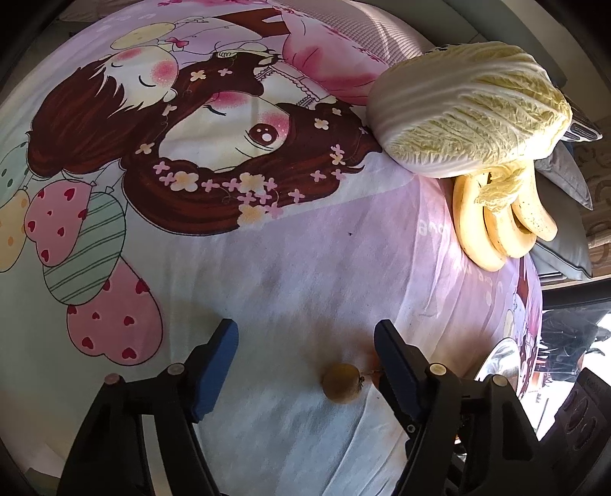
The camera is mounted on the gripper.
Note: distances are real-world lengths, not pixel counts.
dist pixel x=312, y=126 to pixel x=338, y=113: 1.5in
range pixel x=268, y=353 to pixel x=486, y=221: 9.3in
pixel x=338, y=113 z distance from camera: 6.8in
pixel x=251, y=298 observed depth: 5.0in
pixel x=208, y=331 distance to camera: 4.5in
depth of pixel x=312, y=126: 6.2in
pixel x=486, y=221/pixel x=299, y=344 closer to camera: pixel x=299, y=344
